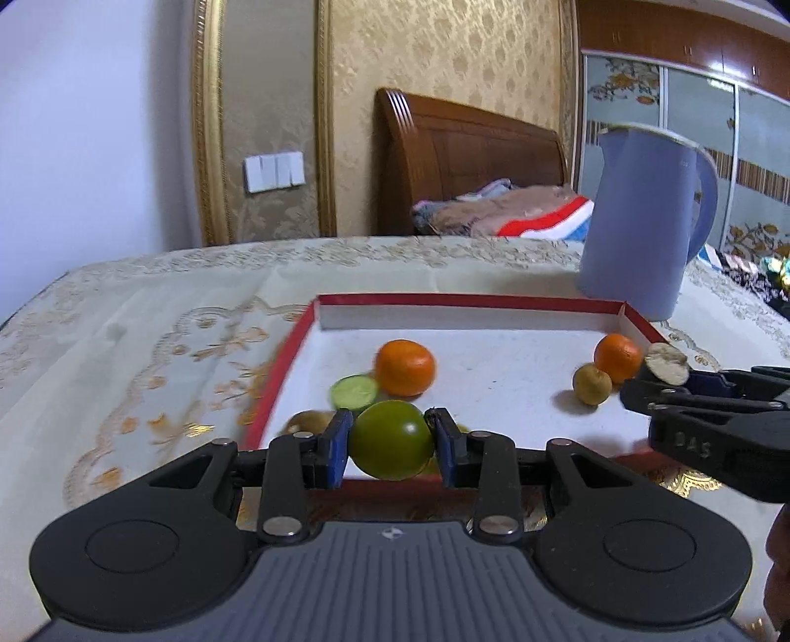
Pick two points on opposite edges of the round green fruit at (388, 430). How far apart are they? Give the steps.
True span ≈ 2.9 cm
Edge pixels: (384, 401), (396, 480)
Span in the image = √((396 - 384)² + (480 - 401)²) = 80 px
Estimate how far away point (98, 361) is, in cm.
28.4
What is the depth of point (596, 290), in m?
0.413
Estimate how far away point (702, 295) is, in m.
0.454
